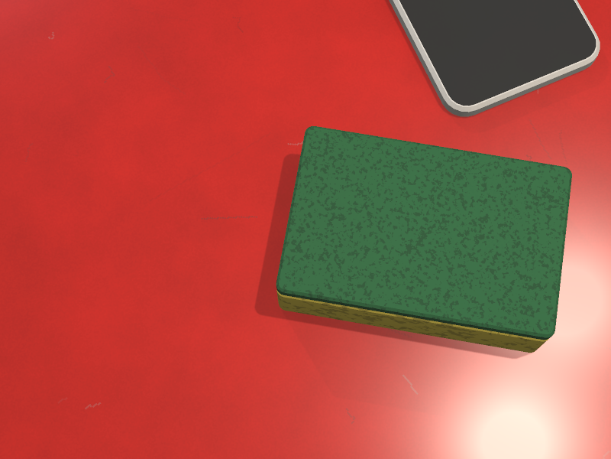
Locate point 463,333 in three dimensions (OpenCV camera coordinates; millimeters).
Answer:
(59, 38, 388)

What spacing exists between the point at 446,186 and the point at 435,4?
9.2 cm

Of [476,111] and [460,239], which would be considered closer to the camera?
[460,239]

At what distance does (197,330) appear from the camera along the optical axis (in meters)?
0.405

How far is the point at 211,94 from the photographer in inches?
17.10

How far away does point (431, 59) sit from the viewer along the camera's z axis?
430 millimetres

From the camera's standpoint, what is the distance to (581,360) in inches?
15.78

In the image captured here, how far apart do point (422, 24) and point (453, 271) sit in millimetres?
115

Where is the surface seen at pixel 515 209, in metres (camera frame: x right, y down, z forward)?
(0.077, -0.007, 0.385)

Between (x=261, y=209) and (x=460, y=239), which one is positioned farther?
(x=261, y=209)

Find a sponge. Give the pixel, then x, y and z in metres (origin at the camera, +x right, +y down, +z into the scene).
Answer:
[425,239], at (0.044, 0.004, 0.382)

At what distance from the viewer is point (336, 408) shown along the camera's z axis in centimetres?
39.6

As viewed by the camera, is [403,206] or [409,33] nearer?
[403,206]

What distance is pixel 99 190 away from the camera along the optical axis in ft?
1.385

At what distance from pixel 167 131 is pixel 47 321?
90mm

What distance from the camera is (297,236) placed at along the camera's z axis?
38.3cm

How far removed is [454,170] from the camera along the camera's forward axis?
0.390 metres

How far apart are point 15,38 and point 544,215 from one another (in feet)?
0.758
